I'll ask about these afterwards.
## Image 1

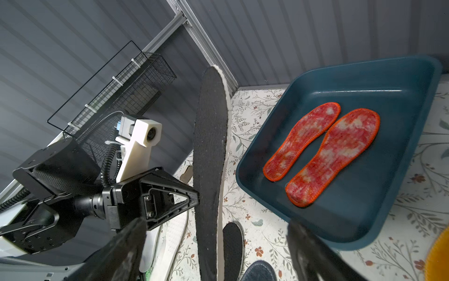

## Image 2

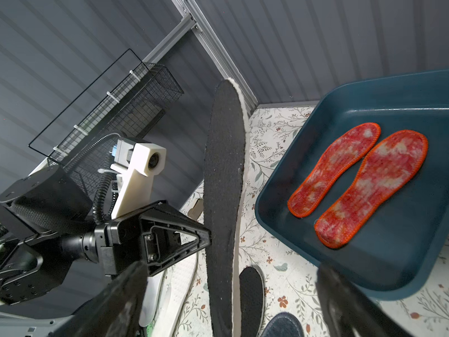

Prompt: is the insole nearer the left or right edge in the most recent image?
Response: right

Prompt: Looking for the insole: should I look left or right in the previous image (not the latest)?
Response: right

